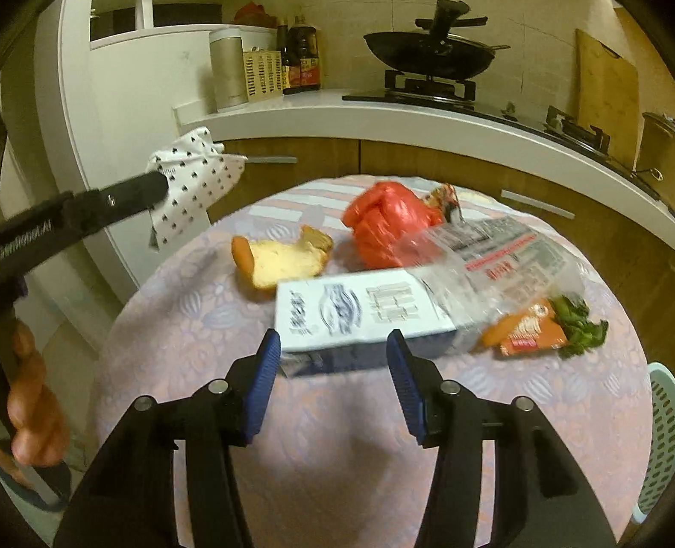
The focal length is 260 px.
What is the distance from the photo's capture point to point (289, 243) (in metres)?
0.259

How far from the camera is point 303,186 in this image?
13.67 inches

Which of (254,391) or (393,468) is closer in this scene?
(254,391)

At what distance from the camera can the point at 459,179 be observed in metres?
0.348

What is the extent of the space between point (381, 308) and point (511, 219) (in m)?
0.151

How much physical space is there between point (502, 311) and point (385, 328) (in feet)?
0.235

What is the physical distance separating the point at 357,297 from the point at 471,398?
4.04 inches

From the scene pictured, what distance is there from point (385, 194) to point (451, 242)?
62 millimetres

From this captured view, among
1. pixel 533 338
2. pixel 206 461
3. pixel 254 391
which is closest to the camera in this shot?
pixel 206 461

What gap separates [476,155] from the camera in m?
0.304

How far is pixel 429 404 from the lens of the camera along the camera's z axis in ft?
0.235

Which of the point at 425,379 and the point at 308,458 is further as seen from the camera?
the point at 308,458

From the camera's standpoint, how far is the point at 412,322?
150 millimetres

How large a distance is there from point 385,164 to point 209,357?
35.5 centimetres

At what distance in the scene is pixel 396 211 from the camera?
7.55 inches

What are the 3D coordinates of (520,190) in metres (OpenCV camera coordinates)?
(0.279, -0.127, 0.315)

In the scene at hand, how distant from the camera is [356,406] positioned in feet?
0.495

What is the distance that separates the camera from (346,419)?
0.475ft

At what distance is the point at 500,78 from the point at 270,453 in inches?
40.68

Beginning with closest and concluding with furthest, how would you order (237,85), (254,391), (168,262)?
(254,391) < (168,262) < (237,85)

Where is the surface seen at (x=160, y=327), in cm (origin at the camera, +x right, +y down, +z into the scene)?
(-15.7, 4.8, 19.3)

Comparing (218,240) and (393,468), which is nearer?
(393,468)

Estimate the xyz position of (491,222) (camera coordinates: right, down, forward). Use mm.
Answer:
(127, -43, 190)
